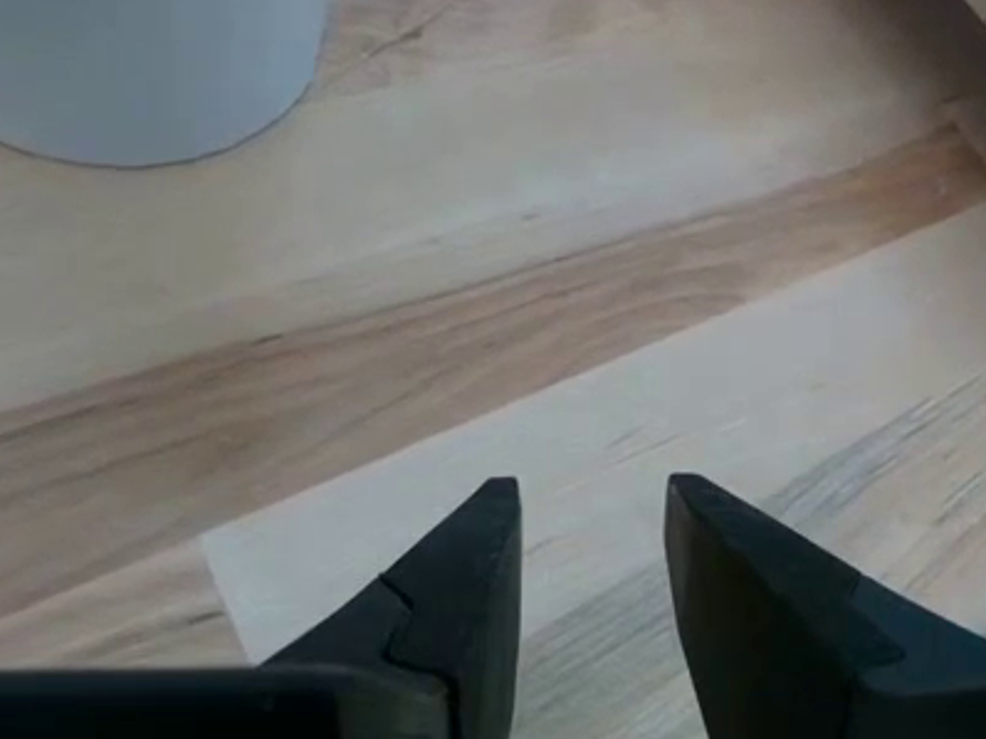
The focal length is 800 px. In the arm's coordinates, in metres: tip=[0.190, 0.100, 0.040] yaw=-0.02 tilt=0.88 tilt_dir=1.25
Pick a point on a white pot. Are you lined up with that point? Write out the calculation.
White pot: at (107, 40)
Where the gripper would land if it went straight down: (485, 587)
Error right in the image: about -0.080 m
Error up in the image: about 0.077 m
Image right, in the arm's axes = (cos(yaw), sin(yaw)) = (cos(-0.02), sin(-0.02)) = (1.000, -0.020)
Image up, in the arm's axes = (-sin(yaw), cos(yaw)) = (0.020, 1.000)
Move = error right * image right + error up * image up = -0.080 * (1.000, -0.020) + 0.077 * (0.020, 1.000) = (-0.078, 0.079) m
Target = tip + move = (0.190, 0.100) + (-0.078, 0.079) = (0.112, 0.179) m
Distance to move = sqrt((-0.078)^2 + 0.079^2) = 0.111 m
Lined up (within 0.02 m)? 0.111 >= 0.02, so no
